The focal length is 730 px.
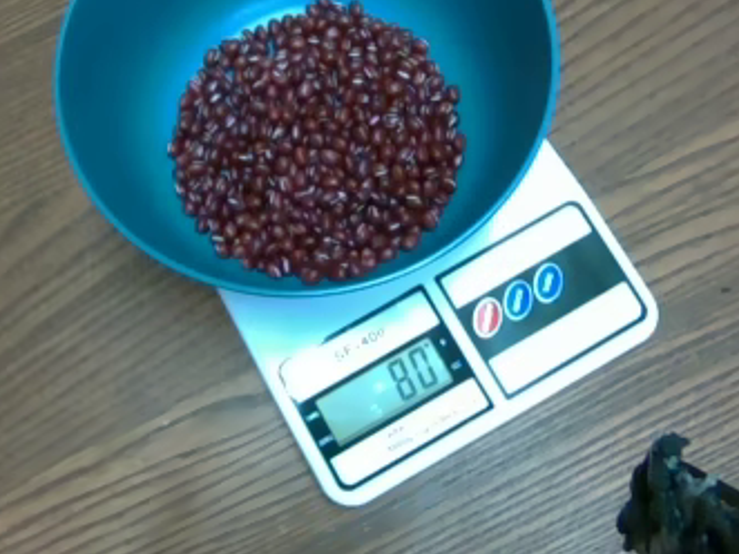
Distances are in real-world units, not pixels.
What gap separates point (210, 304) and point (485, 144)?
135 millimetres

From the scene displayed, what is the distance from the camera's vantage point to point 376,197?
0.279 meters

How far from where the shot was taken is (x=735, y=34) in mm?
352

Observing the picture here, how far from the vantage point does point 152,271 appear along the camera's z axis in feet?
1.051

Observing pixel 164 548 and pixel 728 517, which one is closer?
pixel 728 517

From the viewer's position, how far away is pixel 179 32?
287 mm

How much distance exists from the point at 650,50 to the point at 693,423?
170 mm

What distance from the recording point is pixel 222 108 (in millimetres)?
289

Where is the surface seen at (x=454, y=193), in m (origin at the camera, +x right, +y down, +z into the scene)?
(0.032, -0.033, 0.283)

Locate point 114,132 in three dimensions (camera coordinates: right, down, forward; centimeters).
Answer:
(-9.5, -5.4, 26.0)

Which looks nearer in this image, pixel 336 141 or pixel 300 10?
pixel 336 141

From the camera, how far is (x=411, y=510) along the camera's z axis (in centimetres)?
29.8

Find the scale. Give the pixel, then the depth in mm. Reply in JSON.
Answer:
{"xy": [574, 333], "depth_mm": 300}

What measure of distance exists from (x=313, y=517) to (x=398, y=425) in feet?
0.169

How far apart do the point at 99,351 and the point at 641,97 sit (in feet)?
0.893

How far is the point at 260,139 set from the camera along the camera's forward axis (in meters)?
0.283

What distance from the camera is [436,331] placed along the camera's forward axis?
296mm

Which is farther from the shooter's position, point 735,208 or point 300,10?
point 735,208

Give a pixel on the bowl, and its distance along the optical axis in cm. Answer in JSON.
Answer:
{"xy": [114, 54], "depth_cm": 26.0}
